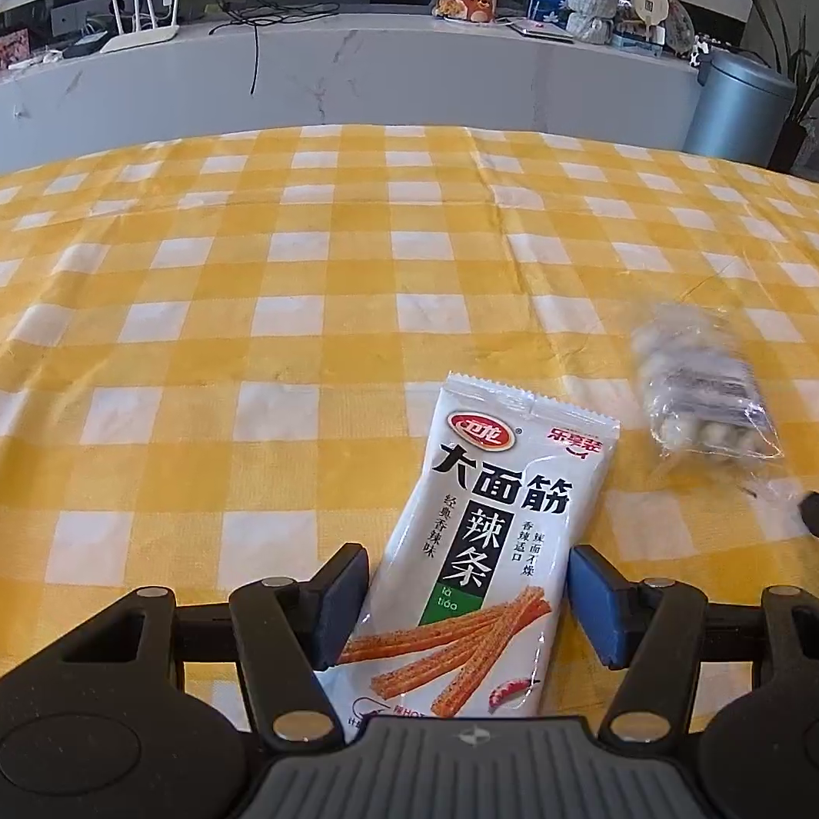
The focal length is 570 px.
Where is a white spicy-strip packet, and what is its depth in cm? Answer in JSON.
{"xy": [455, 629], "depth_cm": 13.3}
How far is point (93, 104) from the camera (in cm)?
100.2
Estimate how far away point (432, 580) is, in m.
0.141
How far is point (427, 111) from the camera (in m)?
1.268
